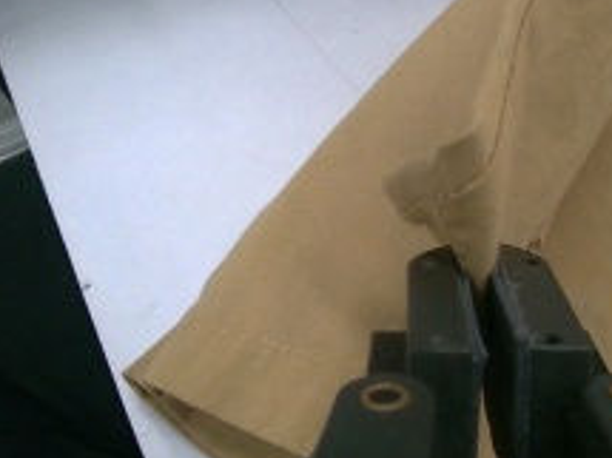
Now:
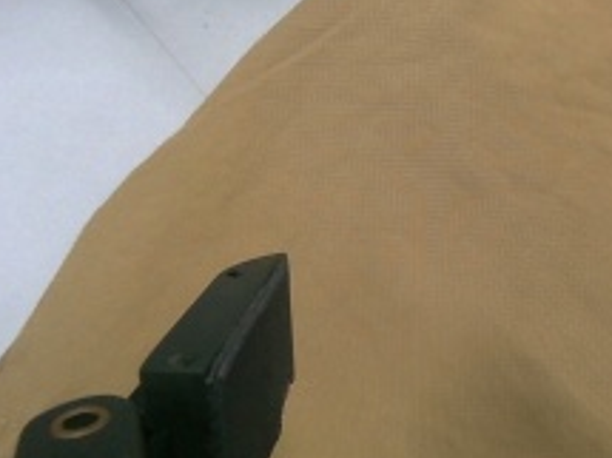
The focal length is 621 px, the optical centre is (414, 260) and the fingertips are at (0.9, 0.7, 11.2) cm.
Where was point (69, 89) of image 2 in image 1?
[237, 83]
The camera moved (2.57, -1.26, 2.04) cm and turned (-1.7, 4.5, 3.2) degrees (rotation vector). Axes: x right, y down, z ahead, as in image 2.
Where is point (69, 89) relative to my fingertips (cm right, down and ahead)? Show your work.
Same point in image 1: (237, 83)
Lens distortion: small
Without the rotation = (237, 83) rotated by (1.7, -4.5, -3.2) degrees = (171, 70)
Disparity in x = 171 - 69 = 102 px
Pixels from centre = 171 - 414 = -243 px
Depth = (focal length · move right - pixels from centre · move ahead) / disparity = (621 · 2.57 - (-243) · 2.04) / 102 = (1595.97 - (-495.72)) / 102 = 2091.69 / 102 = 20.5 cm
Right of the camera = (x - centre x) · depth / focal length = (69 - 414) · 20.5 / 621 = -11.4 cm
Down from the camera = (y - centre y) · depth / focal length = (89 - 260) · 20.5 / 621 = -5.6 cm
From the fingertips = (right, down, depth) - fingertips = (-11.4, -5.6, 20.5) - (0.9, 0.7, 11.2) = (-12.3, -6.3, 9.3) cm
Between the fingers? no
